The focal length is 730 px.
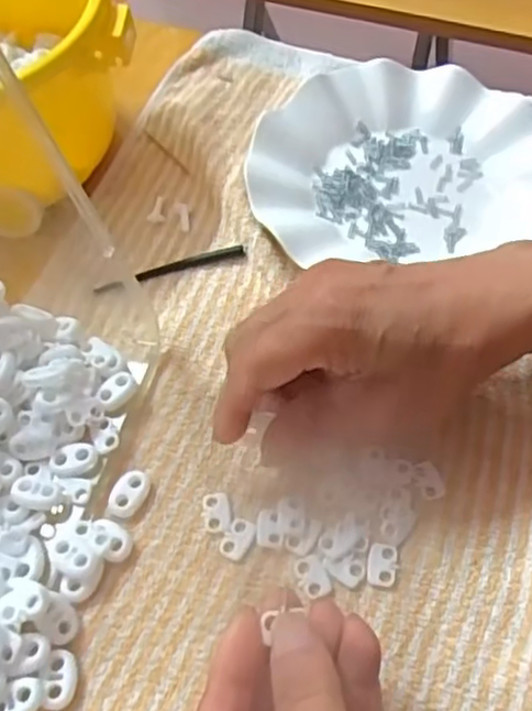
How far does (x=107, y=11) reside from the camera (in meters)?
0.388

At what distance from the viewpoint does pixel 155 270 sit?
413mm

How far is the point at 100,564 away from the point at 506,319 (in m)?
0.201

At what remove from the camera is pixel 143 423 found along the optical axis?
0.370 metres

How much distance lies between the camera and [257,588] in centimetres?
32.3

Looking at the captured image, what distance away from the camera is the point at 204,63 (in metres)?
0.519

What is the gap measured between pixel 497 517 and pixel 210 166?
262 millimetres

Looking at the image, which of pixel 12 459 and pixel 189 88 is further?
pixel 189 88

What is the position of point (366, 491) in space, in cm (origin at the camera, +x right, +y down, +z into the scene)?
(4.7, 6.3, 34.0)

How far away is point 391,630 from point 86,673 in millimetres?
127

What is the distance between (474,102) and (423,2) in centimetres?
14.9

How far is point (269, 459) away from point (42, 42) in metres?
0.320

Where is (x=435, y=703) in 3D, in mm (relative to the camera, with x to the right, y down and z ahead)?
(69, 139, 295)

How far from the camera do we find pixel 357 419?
0.318m

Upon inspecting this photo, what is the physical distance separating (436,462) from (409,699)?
0.103 metres

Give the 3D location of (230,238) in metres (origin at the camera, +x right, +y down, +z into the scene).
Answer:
(-0.020, -0.069, 0.426)

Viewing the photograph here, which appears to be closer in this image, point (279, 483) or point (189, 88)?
point (279, 483)

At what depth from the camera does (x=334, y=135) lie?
0.462m

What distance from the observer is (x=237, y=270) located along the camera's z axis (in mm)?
415

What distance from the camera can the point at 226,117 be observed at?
486mm
